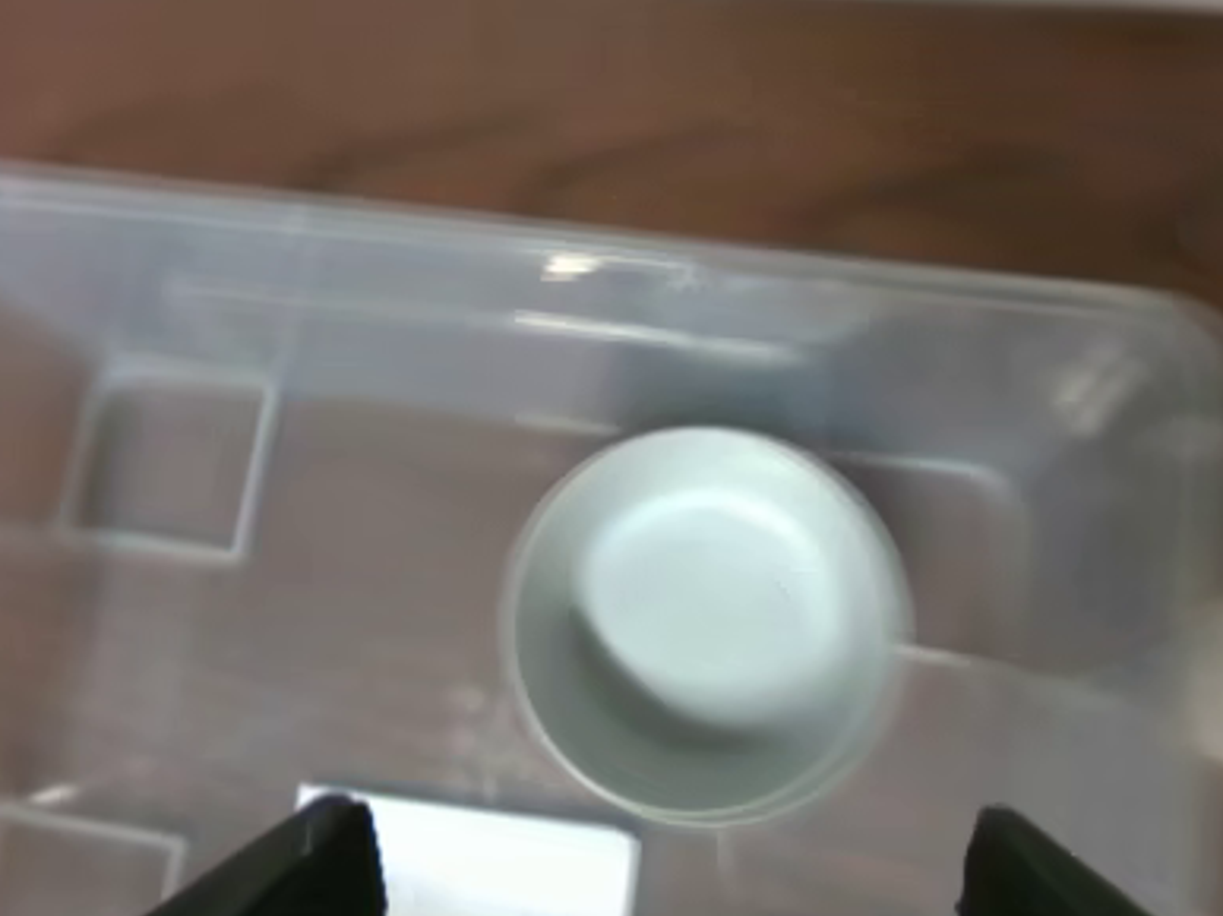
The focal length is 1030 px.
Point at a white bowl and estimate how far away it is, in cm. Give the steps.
Position in the image: (706, 620)
Endpoints: (509, 572), (892, 678)
Size in the image = sqrt((892 - 509)^2 + (678 - 572)^2) = 397 px
Real size ≈ 13.5 cm
Depth = focal length * real size / size in the image = 1030 * 13.5 / 397 = 35.0 cm
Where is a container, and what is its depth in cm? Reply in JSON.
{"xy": [102, 614], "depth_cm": 38.2}
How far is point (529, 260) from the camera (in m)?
0.253
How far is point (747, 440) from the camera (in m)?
0.338
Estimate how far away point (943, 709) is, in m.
0.353
